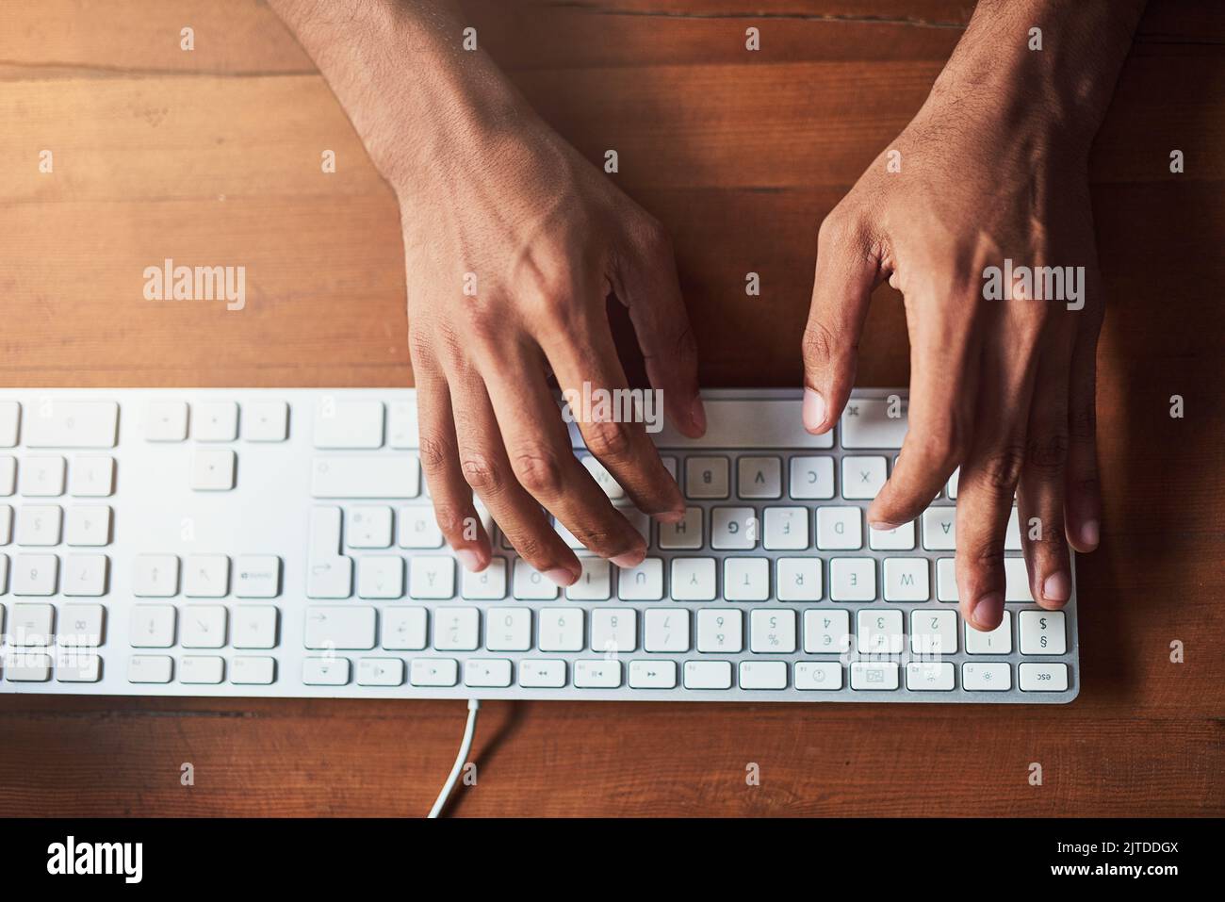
**Camera distance of the keyboard key @ (366, 477)? (in cm) No need to be exact.**
40

**how far the keyboard key @ (366, 477) from the surface at (513, 146)
(in cm) No need to be exact.**
14

**Tell me how far into the scene the surface at (513, 146) sits, measured from the camera. (in cm) No need to be exact.**
39

**From this vantage point, how far off is the surface at (879, 367)? (in cm) No need to be exact.**
41

